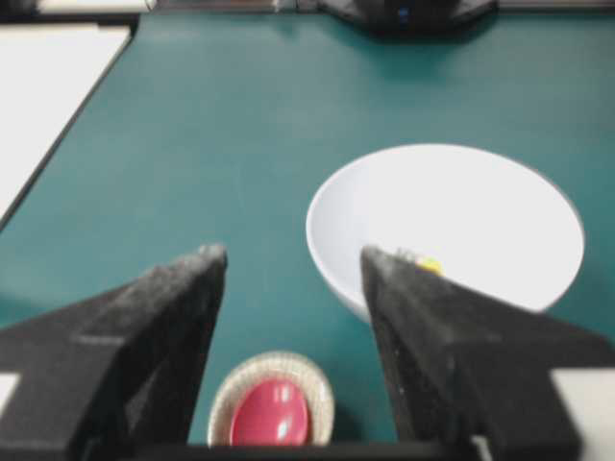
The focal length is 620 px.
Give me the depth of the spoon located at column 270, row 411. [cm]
Roughly 32.2 centimeters from the viewpoint.

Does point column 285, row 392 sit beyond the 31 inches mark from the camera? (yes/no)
no

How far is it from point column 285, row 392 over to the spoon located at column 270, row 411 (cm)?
That's roughly 1.2 centimeters.

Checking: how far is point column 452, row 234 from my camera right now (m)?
About 0.417 meters.

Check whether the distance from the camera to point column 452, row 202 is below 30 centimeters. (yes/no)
no

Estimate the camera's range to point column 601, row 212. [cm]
Close to 45.0 centimeters.

